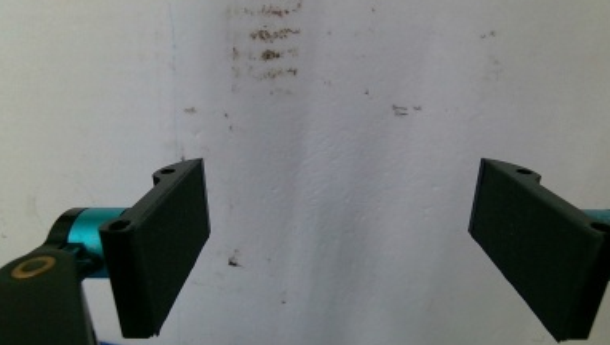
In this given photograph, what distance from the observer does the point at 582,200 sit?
18.7 centimetres

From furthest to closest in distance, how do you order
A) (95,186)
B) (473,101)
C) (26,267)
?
(95,186)
(473,101)
(26,267)

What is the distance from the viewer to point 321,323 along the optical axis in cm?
22.9

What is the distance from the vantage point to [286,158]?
0.21 meters

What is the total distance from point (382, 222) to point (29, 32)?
0.25 m

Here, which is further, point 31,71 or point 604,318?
point 31,71

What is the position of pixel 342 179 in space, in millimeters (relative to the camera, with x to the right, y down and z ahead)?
(22, 4, 207)

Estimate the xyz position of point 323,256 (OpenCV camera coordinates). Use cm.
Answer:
(1.2, 5.3, 21.9)

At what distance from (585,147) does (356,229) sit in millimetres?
131

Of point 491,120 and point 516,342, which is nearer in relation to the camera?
point 491,120

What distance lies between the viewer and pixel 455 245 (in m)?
0.20

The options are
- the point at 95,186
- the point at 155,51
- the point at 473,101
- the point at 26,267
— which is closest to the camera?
the point at 26,267

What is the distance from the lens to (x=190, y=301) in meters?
0.24

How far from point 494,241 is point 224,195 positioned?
0.16m

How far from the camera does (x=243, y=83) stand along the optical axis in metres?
0.20

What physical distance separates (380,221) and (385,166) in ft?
0.11

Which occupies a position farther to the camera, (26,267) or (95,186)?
(95,186)

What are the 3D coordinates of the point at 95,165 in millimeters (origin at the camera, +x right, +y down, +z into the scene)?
(-141, -5, 232)

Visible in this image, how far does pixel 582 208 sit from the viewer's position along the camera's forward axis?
0.19m

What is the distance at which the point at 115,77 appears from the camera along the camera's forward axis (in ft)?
0.71

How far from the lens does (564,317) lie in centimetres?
7.1

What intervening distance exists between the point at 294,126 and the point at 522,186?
138mm
